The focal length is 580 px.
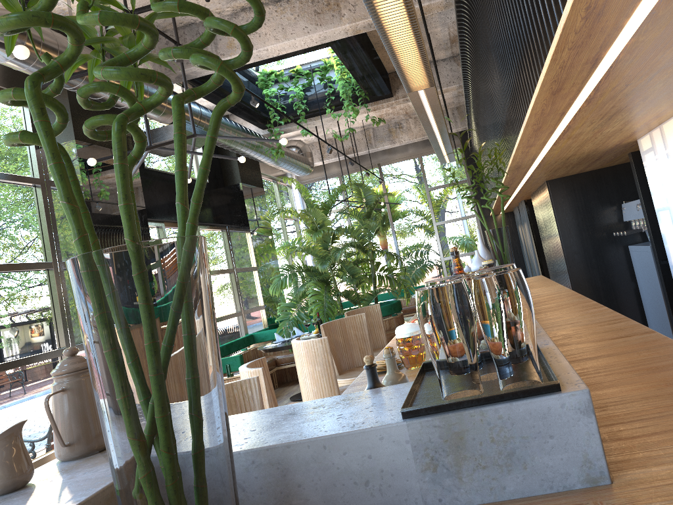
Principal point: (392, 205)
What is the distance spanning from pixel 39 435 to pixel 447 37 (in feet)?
22.0

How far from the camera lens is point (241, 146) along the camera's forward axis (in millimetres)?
8319

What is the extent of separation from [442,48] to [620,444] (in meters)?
8.19

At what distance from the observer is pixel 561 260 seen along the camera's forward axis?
7.03 metres

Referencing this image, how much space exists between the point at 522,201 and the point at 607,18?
8074 mm

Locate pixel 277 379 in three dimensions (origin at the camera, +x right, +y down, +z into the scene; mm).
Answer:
(-1795, 2732, 9169)

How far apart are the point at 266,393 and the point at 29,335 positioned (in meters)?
3.56

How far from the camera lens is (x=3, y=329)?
4.87 metres

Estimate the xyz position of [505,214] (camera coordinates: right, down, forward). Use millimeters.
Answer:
(2508, 196, 12882)

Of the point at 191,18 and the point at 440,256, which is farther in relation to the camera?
the point at 440,256

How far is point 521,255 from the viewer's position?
12770mm

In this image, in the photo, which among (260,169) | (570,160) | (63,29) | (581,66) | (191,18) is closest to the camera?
(63,29)

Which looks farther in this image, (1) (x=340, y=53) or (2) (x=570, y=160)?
(1) (x=340, y=53)

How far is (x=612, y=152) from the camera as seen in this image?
17.3 ft

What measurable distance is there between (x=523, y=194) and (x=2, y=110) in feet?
20.3

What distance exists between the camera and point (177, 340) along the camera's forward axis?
2.70 ft

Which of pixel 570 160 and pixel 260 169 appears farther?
pixel 260 169

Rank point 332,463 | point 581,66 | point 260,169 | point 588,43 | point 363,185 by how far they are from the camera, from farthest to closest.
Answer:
point 260,169 → point 363,185 → point 581,66 → point 588,43 → point 332,463

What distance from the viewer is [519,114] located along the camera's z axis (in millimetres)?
3475

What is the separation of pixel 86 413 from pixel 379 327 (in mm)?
4374

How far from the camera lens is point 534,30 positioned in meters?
2.39

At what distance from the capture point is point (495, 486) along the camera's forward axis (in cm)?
96

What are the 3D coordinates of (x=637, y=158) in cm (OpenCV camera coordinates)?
(236, -46, 562)
